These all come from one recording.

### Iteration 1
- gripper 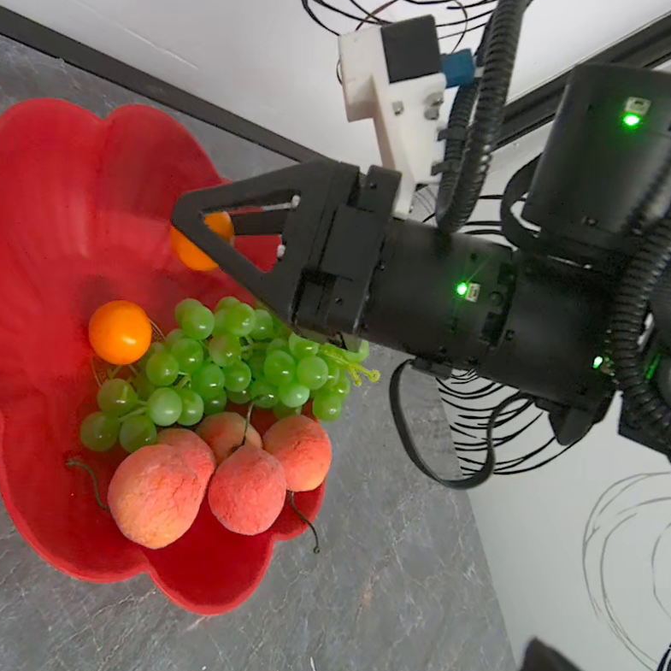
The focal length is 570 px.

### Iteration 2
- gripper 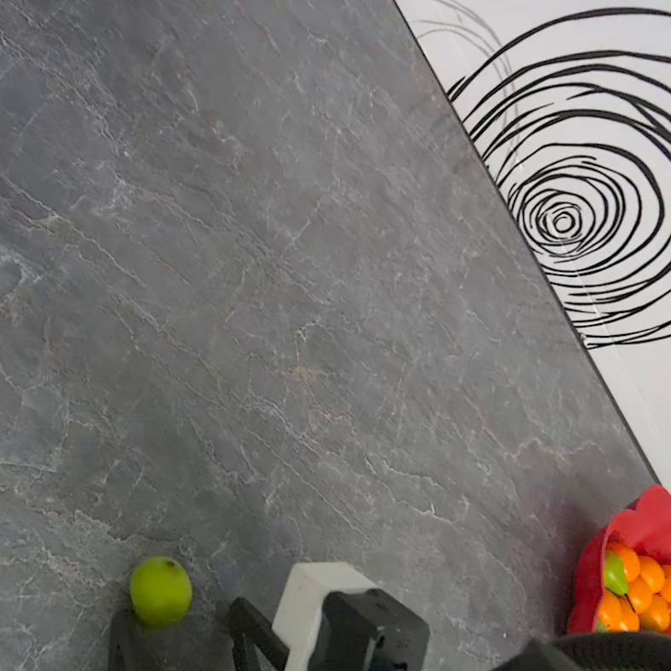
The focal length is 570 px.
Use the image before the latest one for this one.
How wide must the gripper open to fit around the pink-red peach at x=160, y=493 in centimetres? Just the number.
4.1
